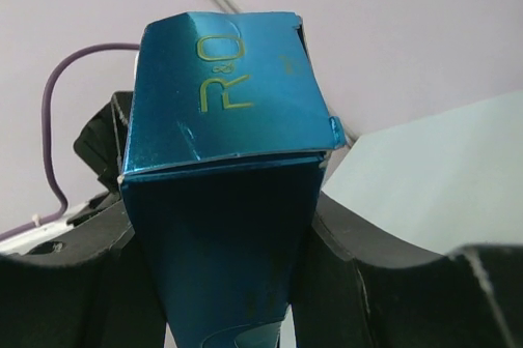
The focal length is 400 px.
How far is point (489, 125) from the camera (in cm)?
69.8
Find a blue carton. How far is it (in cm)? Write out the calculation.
Pixel: (234, 132)
Endpoints: (122, 175), (315, 204)
Size in the image = √((315 - 122)² + (204 - 175)²) = 195 px
True size ≈ 3.8 cm
Distance = focal length × true size / size in the image = 400 × 3.8 / 195 = 7.8 cm
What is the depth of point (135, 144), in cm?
7.1
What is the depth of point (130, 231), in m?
0.082
